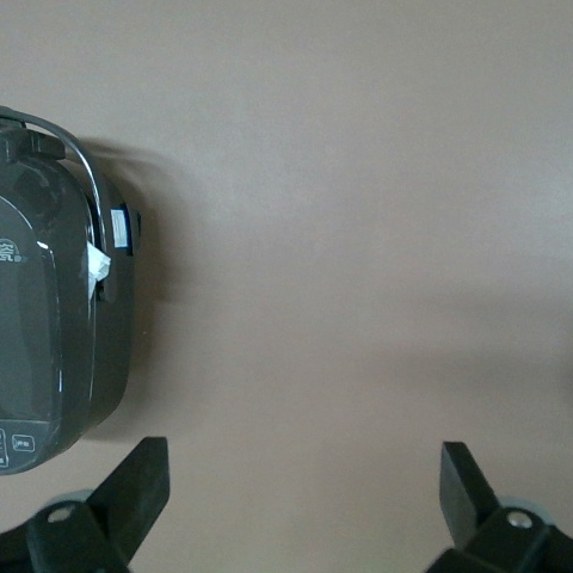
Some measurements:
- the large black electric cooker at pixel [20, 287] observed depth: 0.44 meters
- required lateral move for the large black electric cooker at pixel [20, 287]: Left
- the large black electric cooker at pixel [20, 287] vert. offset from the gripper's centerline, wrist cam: Up: 0.04 meters
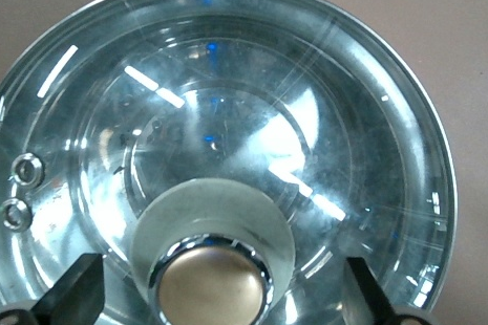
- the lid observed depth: 0.19 meters
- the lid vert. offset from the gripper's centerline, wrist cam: Up: 0.07 meters
